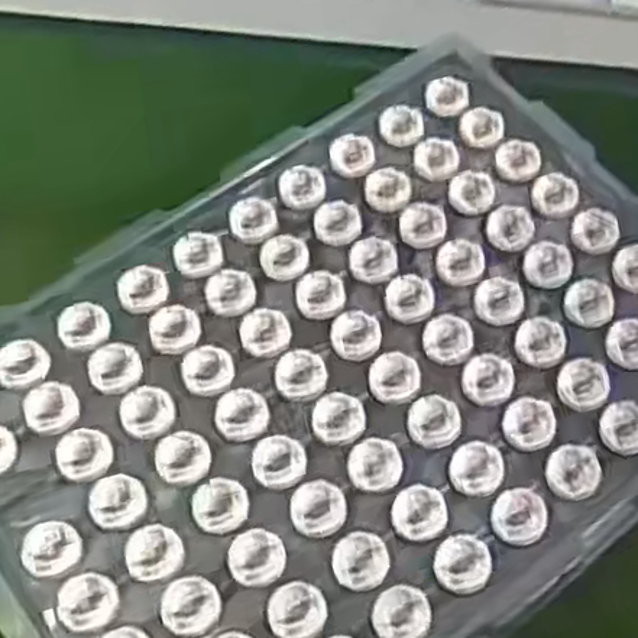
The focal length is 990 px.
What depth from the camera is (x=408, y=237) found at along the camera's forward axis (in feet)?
1.592

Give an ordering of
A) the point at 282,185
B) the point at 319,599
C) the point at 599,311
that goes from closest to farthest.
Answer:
the point at 319,599
the point at 599,311
the point at 282,185

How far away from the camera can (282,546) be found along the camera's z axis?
0.413 metres

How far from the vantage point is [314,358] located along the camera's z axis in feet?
1.496

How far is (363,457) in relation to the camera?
42.9 centimetres

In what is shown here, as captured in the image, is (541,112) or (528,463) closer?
(528,463)

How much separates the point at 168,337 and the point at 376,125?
0.156 m

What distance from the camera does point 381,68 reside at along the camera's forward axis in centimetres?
53.0

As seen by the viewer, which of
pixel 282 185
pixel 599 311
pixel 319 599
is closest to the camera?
pixel 319 599

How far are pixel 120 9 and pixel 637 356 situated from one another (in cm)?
34.9

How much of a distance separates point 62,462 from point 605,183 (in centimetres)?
28.9

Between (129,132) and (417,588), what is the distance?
28.1cm

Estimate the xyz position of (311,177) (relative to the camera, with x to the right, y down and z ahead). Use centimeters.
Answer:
(-0.3, -7.2, 50.7)

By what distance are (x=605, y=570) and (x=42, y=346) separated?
0.273m

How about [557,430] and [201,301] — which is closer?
[557,430]

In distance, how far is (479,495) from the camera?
417mm

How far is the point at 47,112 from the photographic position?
21.27 inches

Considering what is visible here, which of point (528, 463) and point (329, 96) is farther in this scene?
point (329, 96)

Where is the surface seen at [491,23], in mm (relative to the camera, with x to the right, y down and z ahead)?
(96, -165, 549)

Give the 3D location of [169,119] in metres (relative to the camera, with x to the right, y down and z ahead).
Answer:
(-0.077, -0.105, 0.533)

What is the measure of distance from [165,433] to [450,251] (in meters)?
0.158

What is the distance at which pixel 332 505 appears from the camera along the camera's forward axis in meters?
0.418

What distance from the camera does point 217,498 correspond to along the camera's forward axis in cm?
42.7
